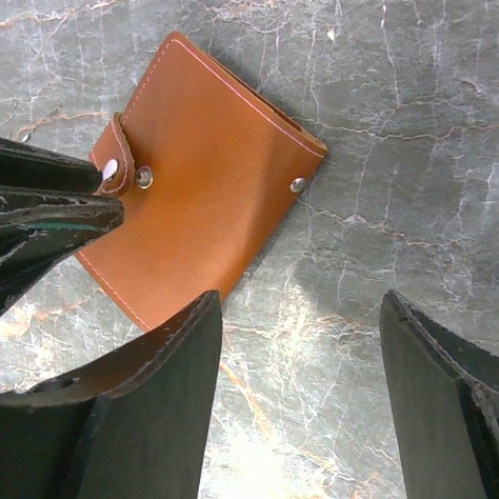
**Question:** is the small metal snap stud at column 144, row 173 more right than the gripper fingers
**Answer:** No.

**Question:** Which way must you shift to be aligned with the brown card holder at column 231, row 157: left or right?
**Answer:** Left.

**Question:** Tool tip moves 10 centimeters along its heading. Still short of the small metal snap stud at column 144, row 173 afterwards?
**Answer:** No.

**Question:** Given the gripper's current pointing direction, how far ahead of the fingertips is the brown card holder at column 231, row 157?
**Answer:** 5.0 centimeters.

